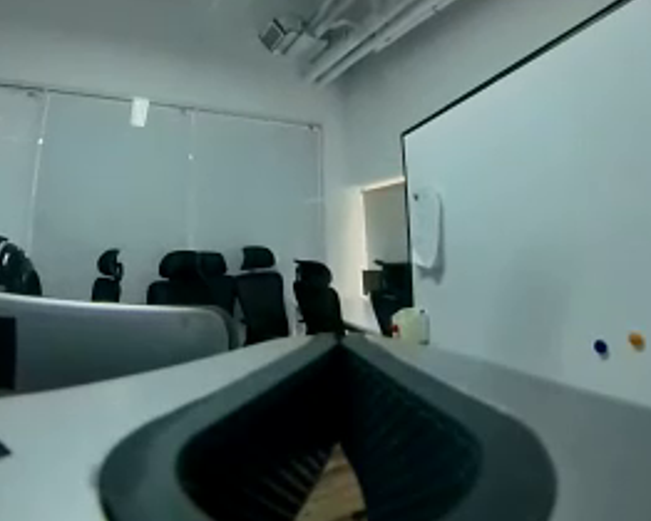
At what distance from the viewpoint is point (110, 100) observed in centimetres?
251.8

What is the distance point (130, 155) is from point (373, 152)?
213.6 centimetres

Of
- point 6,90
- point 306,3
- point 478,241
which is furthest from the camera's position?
point 306,3

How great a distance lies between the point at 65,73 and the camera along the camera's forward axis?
2.319 metres

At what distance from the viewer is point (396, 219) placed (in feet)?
10.371

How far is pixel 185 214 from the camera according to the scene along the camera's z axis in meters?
2.871

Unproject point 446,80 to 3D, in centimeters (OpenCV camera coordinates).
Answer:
(89.1, -128.0, 243.3)

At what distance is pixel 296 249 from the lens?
3.353 meters

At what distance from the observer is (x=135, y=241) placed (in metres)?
2.700

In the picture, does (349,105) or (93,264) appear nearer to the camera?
(93,264)

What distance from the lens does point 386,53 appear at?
301.4cm

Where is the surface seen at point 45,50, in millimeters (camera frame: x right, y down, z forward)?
(-2210, -1483, 2214)

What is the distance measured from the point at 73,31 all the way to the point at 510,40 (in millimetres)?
3251

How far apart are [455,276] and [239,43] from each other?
293.3 centimetres

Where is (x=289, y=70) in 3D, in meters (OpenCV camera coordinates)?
(-0.357, -1.784, 3.240)

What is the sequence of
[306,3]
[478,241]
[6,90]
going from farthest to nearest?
1. [306,3]
2. [6,90]
3. [478,241]

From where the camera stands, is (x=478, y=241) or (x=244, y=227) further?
(x=244, y=227)

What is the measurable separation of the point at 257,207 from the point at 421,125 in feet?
6.734

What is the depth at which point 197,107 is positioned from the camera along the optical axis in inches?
112.13

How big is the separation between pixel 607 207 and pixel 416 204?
820 millimetres

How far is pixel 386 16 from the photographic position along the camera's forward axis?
2180 millimetres

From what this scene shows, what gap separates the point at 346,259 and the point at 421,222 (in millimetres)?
2217

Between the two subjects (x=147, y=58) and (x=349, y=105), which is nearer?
(x=147, y=58)
